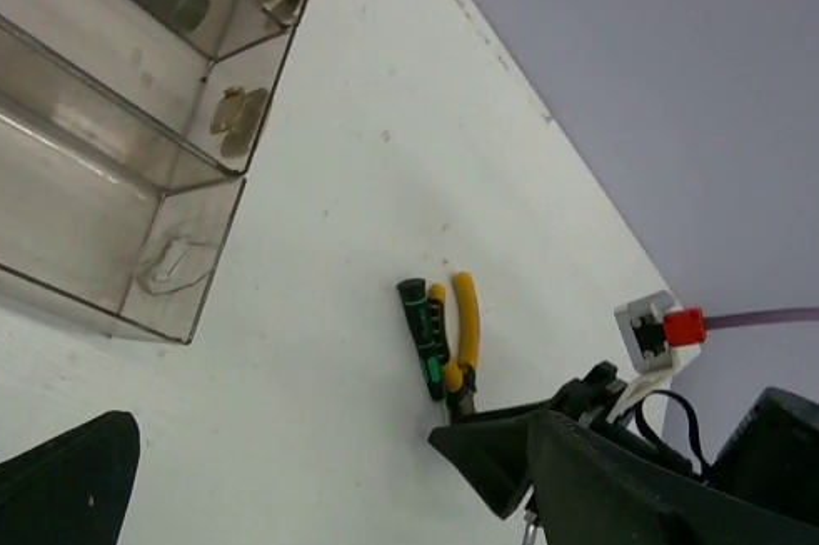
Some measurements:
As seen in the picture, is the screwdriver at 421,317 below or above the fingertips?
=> above
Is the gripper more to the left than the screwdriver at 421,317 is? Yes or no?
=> yes
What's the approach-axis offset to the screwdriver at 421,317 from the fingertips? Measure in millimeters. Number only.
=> 228
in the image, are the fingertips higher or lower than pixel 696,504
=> higher
